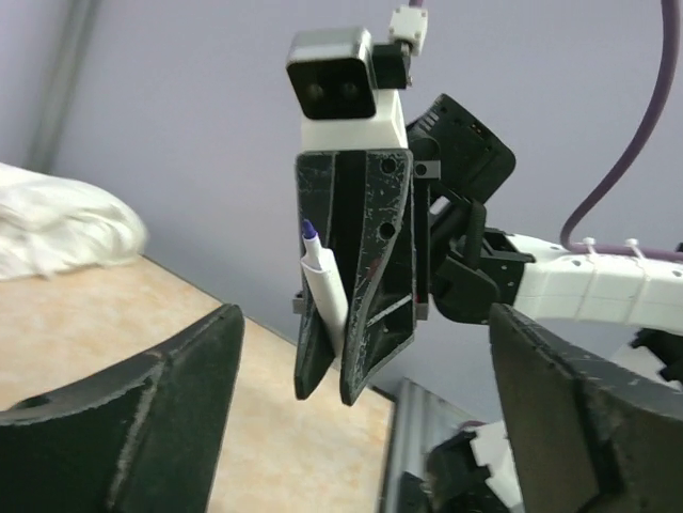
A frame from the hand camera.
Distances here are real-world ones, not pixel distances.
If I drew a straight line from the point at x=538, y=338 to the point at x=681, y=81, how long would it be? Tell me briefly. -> Somewhere around 657 millimetres.
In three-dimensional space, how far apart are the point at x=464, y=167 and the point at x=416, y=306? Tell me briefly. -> 120 millimetres
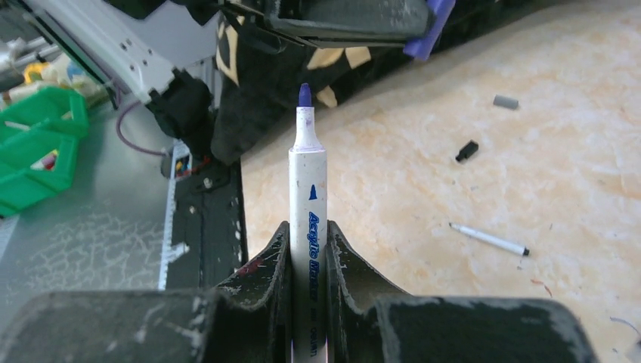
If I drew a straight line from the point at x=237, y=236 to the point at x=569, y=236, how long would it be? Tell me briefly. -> Somewhere around 407 millimetres.
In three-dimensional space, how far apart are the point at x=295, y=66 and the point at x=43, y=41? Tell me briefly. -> 1163 millimetres
